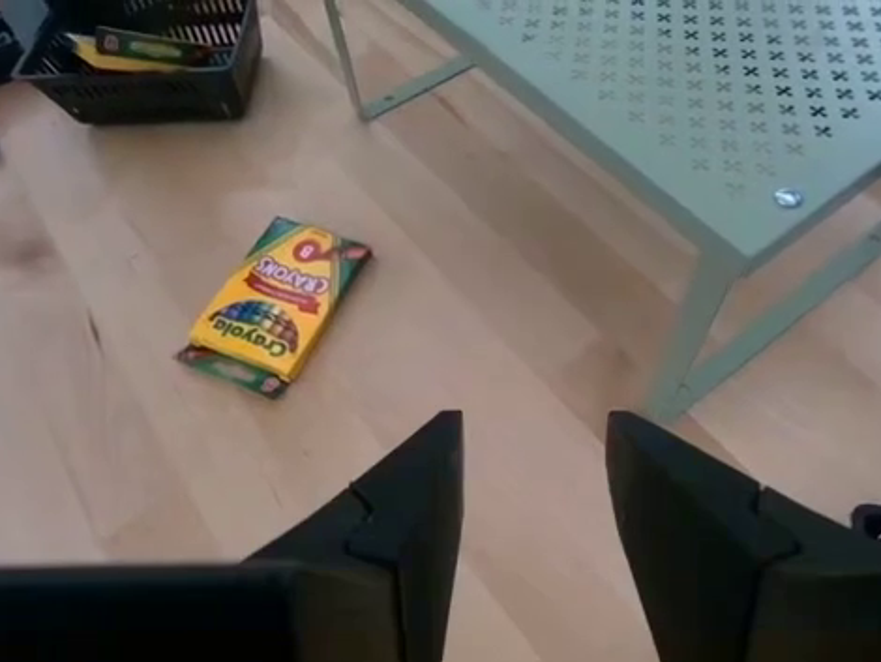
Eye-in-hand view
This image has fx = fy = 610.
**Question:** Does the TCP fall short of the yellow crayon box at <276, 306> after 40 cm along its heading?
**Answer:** No.

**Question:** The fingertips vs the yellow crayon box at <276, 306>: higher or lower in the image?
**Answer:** Lower.

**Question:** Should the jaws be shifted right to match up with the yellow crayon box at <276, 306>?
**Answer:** No.

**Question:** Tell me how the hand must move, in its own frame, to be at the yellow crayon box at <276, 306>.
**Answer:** Left 13.4 cm / down 5.4 cm / forward 24.5 cm.

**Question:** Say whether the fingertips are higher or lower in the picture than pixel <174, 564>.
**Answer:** Higher.

